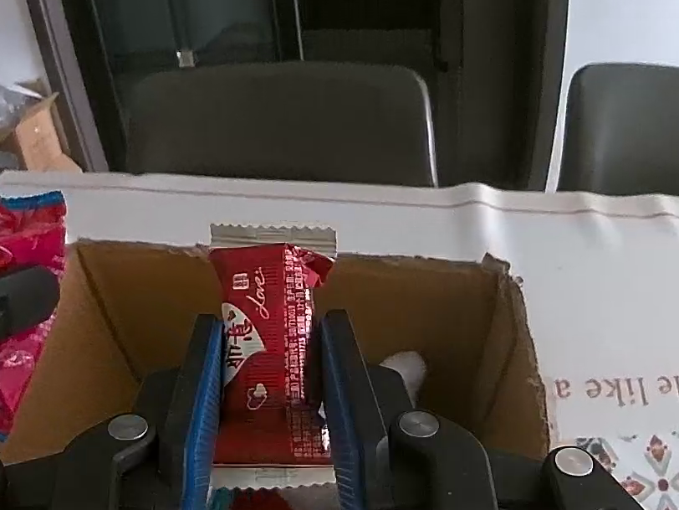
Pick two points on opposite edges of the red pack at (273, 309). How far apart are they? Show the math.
Physical span: about 3.8 cm
Edge pixels: (269, 245), (281, 408)
Apparent span = sqrt((281 - 269)^2 + (408 - 245)^2) = 163 px
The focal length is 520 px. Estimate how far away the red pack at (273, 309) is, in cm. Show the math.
Distance from the camera = focal length * physical span / apparent span = 520 * 3.8 / 163 = 12.1 cm
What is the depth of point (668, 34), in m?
1.010
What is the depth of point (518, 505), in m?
0.062
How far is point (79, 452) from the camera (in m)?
0.069
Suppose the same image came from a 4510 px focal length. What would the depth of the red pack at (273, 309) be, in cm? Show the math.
Distance from the camera = focal length * physical span / apparent span = 4510 * 3.8 / 163 = 105.1 cm
